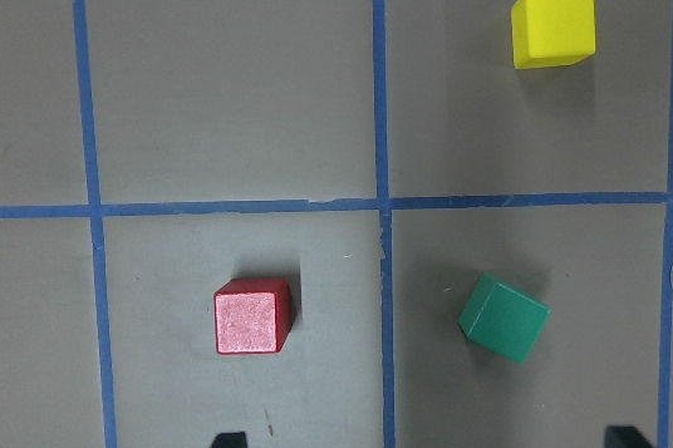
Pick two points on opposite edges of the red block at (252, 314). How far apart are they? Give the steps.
True size: about 6.0 cm
Opposite edges: (252, 279), (252, 353)
Apparent size = 353 - 279 = 74 px
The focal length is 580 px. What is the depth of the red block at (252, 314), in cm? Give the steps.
Distance from the camera = focal length * true size / apparent size = 580 * 6.0 / 74 = 47.0 cm
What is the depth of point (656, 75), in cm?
47.7
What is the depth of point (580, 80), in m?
0.476
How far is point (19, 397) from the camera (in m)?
0.496
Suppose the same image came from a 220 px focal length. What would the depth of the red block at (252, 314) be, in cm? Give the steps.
Distance from the camera = focal length * true size / apparent size = 220 * 6.0 / 74 = 17.8 cm
